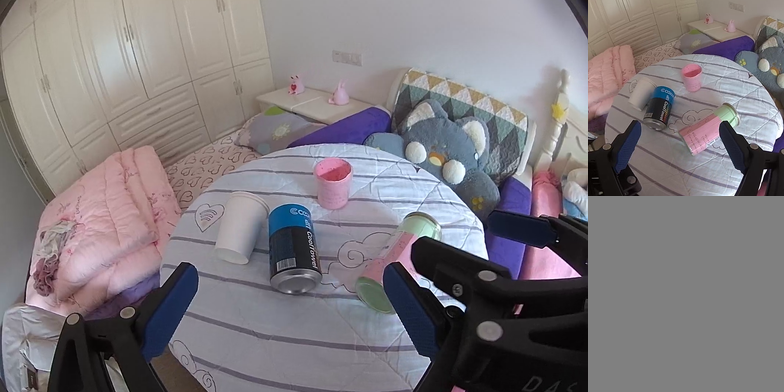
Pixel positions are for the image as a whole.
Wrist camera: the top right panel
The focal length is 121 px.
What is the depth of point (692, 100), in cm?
36.8
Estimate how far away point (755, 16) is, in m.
0.878
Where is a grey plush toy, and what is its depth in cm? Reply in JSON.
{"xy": [781, 72], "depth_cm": 55.5}
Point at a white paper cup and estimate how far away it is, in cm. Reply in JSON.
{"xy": [640, 94], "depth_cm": 35.6}
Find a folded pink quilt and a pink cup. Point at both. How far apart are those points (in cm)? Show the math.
Folded pink quilt: at (603, 78), depth ≈ 90.4 cm
Pink cup: at (692, 78), depth ≈ 34.7 cm
Difference in the image plane ≈ 70.3 cm
Depth difference = 90.4 - 34.7 = 55.7 cm
Total distance = √(difference in the image plane² + depth difference²) = √(70.3² + 55.7²) = 89.7 cm
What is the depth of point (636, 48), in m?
1.899
